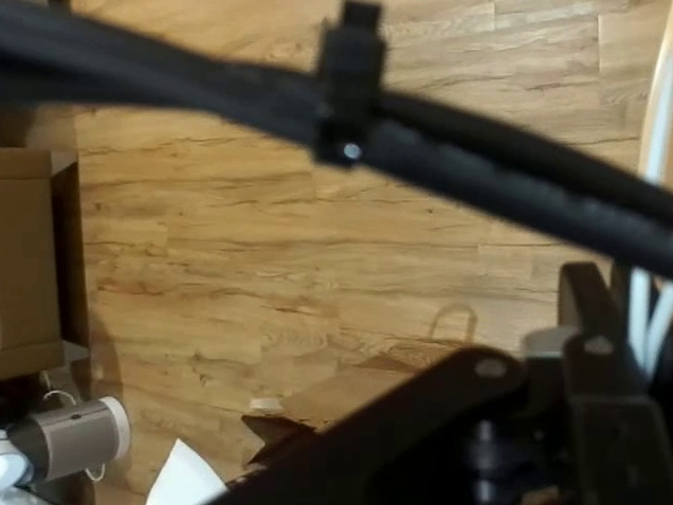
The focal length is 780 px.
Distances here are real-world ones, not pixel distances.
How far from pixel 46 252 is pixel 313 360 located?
1367 millimetres

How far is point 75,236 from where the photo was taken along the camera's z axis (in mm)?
3293

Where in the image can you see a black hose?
[525, 168]

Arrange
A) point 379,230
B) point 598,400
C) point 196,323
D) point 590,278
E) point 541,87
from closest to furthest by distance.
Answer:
point 598,400 < point 590,278 < point 541,87 < point 379,230 < point 196,323

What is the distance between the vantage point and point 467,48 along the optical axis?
1.798 meters

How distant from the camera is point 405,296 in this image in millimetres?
2019

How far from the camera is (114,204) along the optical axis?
10.023ft

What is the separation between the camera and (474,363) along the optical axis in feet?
0.398

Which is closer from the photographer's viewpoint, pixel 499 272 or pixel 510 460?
pixel 510 460

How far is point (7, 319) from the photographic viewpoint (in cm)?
307.8

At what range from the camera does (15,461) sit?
2.894 m

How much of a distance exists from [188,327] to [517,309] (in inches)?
53.99

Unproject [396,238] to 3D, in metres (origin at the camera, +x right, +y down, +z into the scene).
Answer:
(0.158, -0.036, 2.024)

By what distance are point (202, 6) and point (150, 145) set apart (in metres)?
0.537

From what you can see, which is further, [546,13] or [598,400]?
[546,13]

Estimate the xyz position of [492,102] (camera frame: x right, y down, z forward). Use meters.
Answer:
(0.360, -0.348, 1.759)

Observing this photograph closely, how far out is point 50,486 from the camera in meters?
3.510

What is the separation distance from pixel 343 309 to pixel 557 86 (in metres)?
0.898
